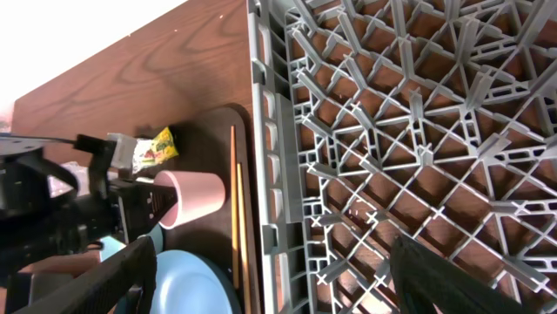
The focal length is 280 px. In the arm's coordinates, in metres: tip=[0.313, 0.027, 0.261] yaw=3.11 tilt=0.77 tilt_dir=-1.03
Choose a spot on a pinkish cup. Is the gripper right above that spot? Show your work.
Pinkish cup: at (197, 186)
Spot straight below the gripper: (384, 226)
Gap right in the picture ~ -0.234 m
Gap up in the picture ~ 0.052 m
Picture right, in the arm's axes = (cos(yaw), sin(yaw)) = (cos(3.11), sin(3.11)) = (-1.000, 0.032)
Picture up, in the arm's axes = (-sin(yaw), cos(yaw)) = (-0.032, -1.000)
Move = gap right * picture right + gap up * picture up = -0.234 * (-1.000, 0.032) + 0.052 * (-0.032, -1.000) = (0.232, -0.059) m
New position = tip + move = (0.313, 0.027) + (0.232, -0.059) = (0.545, -0.032) m
Length of the move = sqrt(0.232**2 + (-0.059)**2) = 0.239 m
Lined up (within 0.02 m)? 0.239 >= 0.02, so no
